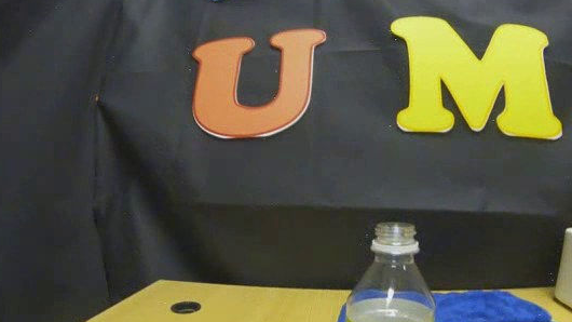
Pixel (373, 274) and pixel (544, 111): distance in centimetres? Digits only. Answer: 62.7
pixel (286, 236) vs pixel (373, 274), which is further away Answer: pixel (286, 236)
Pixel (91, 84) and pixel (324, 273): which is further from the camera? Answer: pixel (91, 84)
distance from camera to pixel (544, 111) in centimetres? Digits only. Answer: 55.4
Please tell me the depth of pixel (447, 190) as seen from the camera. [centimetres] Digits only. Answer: 57.8
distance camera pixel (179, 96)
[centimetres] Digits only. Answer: 75.2
